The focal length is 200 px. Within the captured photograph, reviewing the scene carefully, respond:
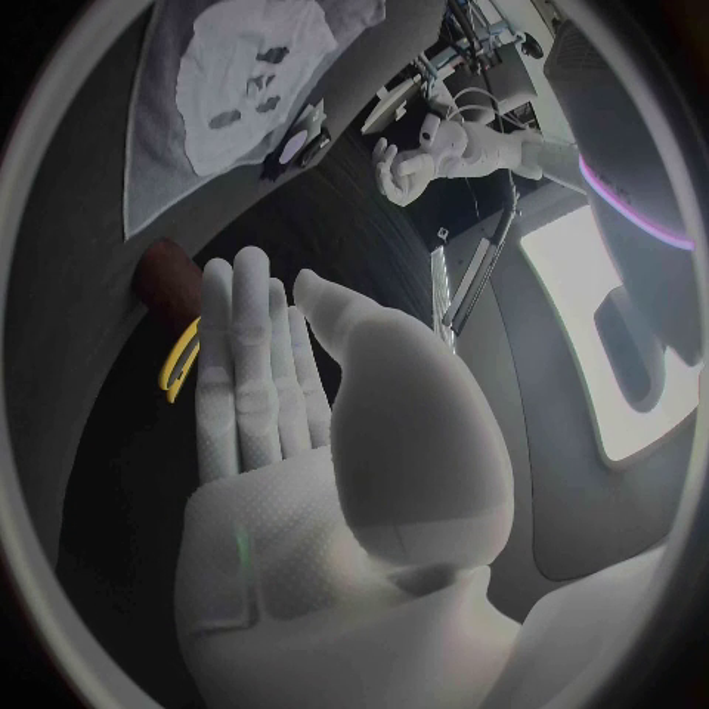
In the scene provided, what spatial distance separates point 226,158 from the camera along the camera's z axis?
0.19 m

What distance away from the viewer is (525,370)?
4.224ft

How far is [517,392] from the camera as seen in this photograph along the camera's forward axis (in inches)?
50.72

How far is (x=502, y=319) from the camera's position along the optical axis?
158.0cm

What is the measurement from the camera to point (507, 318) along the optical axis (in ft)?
5.13

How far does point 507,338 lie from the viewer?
1.50 metres

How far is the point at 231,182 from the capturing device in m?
0.26

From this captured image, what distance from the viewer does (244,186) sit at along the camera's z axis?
1.022ft
